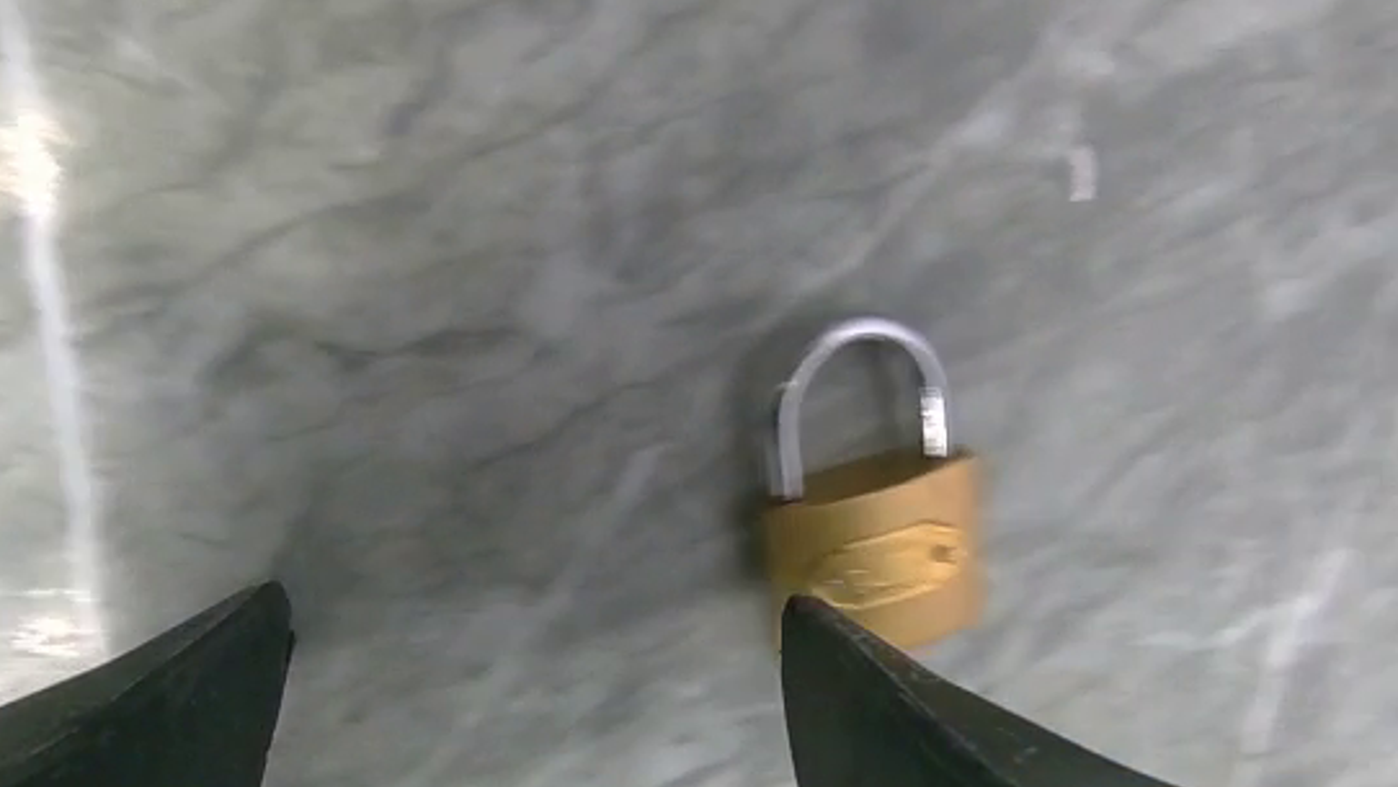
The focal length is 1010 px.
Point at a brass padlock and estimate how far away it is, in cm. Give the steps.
Location: (870, 535)
Edges: (770, 487), (976, 478)
Apparent size = √((976 − 770)² + (487 − 478)²) = 206 px
Actual size ≈ 3.3 cm
Distance from the camera = focal length × actual size / apparent size = 1010 × 3.3 / 206 = 16.2 cm
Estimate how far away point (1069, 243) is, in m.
0.166
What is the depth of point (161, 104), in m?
0.127
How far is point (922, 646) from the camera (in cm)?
18.7
